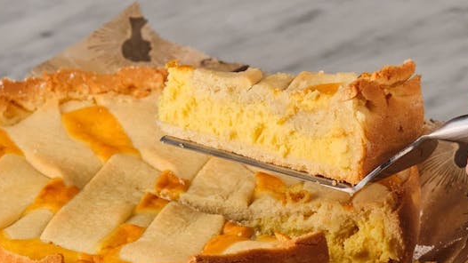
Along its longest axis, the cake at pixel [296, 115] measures 13.4 cm.
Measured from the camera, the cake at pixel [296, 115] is 100.9 cm away.
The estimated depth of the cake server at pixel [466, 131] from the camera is 93.7 cm.
